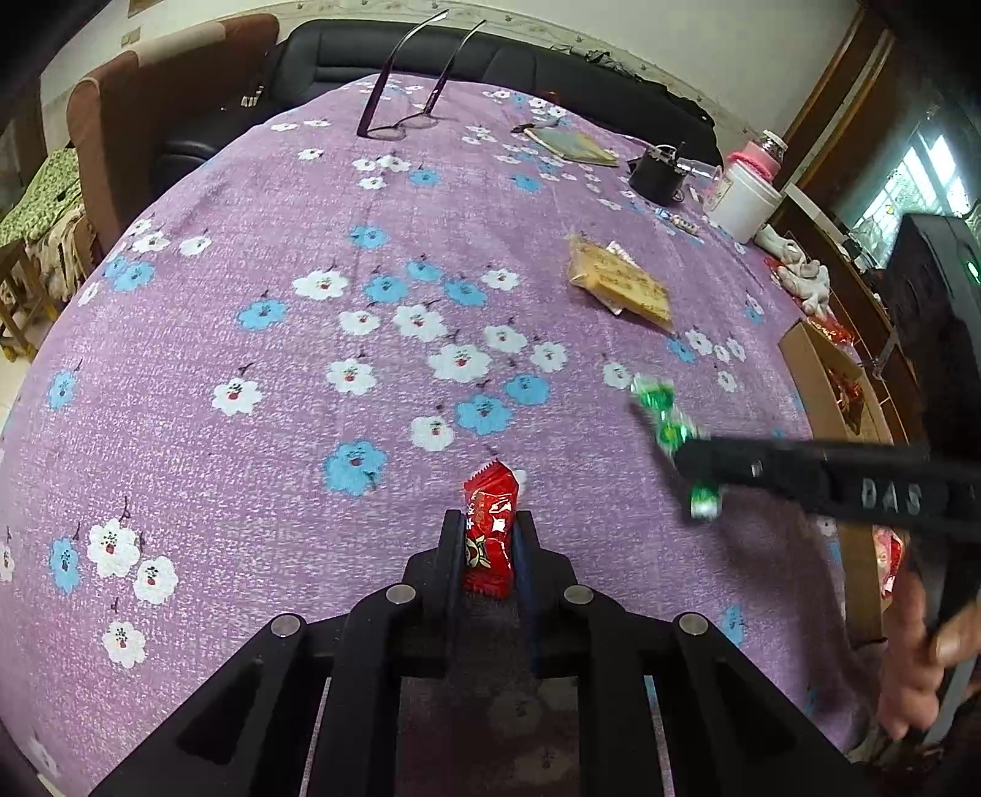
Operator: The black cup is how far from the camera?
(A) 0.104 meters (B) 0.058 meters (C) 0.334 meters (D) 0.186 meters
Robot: C
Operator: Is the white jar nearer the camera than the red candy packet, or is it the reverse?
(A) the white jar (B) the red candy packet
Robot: B
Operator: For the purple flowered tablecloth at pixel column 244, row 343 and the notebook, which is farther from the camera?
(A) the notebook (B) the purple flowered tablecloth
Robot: A
